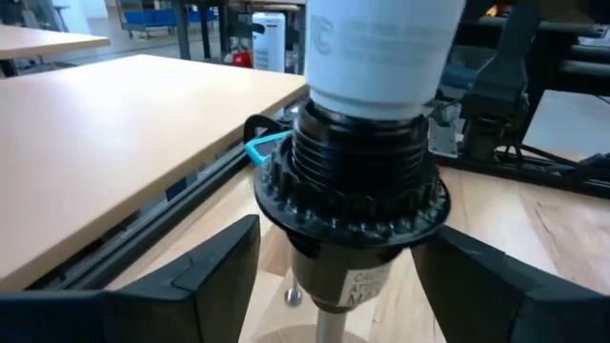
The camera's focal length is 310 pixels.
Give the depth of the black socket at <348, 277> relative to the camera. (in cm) 8.8
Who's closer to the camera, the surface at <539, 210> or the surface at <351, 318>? surface at <351, 318>
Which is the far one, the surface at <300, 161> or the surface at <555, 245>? surface at <555, 245>
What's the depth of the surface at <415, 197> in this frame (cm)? 7.6
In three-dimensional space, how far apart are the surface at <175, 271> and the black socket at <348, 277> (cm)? 4.6
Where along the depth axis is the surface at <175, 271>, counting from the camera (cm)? 6.6
